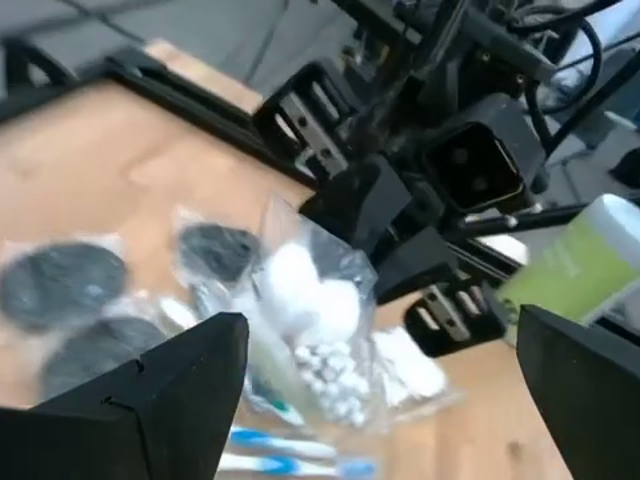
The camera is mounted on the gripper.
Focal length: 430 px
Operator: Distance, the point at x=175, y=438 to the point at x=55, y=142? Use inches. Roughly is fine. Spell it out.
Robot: Twenty inches
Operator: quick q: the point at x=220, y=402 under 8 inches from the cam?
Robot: Yes
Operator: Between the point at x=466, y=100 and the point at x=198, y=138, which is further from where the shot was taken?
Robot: The point at x=198, y=138
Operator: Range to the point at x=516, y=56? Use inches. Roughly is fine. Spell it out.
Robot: Ten inches
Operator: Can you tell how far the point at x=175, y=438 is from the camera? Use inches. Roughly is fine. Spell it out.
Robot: Three inches
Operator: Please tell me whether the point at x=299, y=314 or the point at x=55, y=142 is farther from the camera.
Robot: The point at x=55, y=142
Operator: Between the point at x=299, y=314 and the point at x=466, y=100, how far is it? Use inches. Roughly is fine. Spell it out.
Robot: Seven inches
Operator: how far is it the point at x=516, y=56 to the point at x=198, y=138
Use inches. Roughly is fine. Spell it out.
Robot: Seventeen inches
